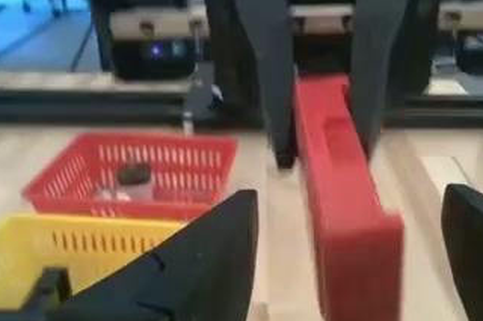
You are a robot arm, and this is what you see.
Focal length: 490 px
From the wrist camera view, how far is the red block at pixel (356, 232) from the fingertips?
23 millimetres

